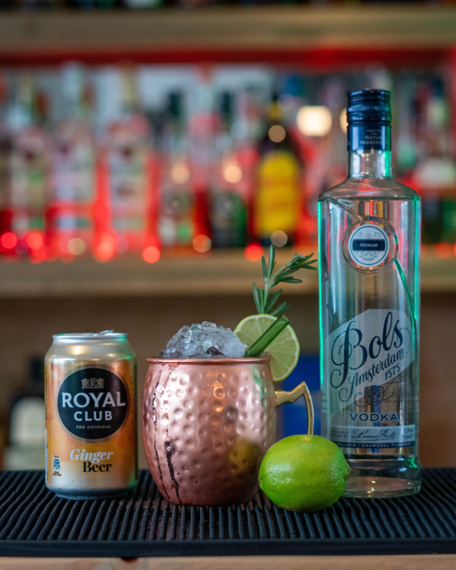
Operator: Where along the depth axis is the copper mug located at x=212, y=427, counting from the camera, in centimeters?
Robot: Close to 73.5 cm.
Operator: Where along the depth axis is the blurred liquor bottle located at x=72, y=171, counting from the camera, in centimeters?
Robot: Close to 149.6 cm.
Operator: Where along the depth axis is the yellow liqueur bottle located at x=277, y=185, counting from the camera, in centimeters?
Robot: Close to 147.5 cm.
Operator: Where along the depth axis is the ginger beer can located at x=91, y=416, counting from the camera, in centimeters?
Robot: Close to 76.0 cm.
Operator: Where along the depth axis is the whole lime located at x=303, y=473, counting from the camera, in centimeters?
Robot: Close to 72.2 cm.
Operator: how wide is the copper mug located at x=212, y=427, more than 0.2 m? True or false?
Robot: false
